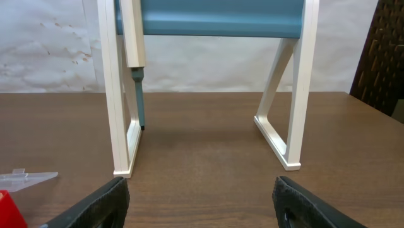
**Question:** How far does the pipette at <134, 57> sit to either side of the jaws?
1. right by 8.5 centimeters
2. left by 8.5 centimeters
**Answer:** 2

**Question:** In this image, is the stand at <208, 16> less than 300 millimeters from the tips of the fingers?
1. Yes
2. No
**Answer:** 1

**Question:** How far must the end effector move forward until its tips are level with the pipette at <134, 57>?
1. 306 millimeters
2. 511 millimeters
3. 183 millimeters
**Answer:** 3

